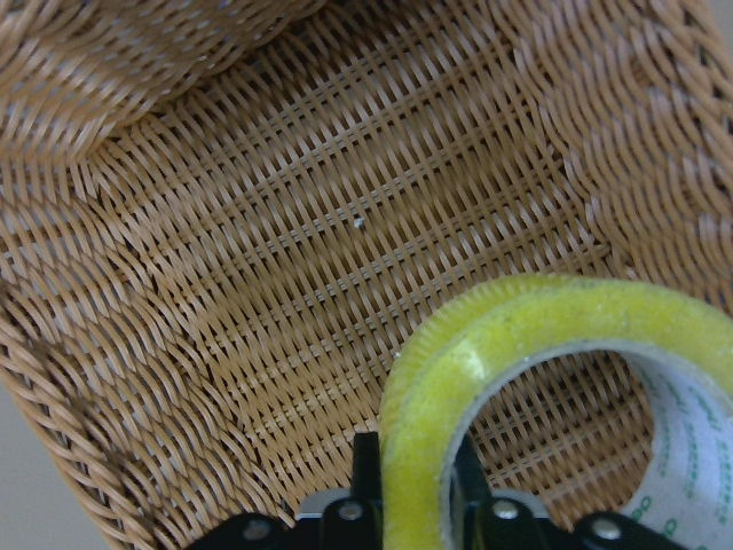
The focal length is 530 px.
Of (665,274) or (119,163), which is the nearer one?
(665,274)

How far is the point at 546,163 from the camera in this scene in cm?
22.8

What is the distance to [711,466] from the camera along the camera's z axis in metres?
0.160

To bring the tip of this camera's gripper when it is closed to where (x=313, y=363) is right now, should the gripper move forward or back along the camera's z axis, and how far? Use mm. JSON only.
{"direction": "forward", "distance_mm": 83}

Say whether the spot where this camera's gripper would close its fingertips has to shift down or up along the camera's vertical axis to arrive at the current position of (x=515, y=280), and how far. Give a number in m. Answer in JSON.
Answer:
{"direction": "up", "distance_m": 0.057}

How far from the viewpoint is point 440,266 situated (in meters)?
0.236

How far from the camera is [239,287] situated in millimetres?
238

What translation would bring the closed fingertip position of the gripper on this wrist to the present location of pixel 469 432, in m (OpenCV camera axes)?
(0.034, 0.014, 0.086)

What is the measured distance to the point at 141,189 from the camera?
0.231 meters

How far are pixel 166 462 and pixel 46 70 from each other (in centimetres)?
15.0

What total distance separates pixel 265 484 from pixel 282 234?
0.115m

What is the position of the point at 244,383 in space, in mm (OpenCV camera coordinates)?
(-57, 49, 244)

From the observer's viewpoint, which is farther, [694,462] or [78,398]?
[78,398]

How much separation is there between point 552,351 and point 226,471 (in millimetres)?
159

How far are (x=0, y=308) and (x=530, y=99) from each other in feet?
0.719

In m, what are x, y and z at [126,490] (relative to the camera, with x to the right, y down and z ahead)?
(-0.090, 0.079, 0.196)

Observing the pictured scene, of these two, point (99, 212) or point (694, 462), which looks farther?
point (99, 212)

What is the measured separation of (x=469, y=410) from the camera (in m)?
0.137

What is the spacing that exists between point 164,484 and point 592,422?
0.617ft

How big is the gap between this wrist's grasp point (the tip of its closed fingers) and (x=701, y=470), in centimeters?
9.1

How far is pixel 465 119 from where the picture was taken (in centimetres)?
22.7

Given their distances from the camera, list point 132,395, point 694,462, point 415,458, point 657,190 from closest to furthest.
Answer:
1. point 415,458
2. point 694,462
3. point 657,190
4. point 132,395

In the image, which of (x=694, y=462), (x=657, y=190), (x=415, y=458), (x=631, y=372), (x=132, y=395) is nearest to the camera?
(x=415, y=458)

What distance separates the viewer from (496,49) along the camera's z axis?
8.73 inches

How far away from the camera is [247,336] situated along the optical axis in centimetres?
24.1

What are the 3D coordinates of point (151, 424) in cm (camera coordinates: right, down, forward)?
(-8.8, 5.9, 21.4)

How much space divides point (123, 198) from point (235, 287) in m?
0.062
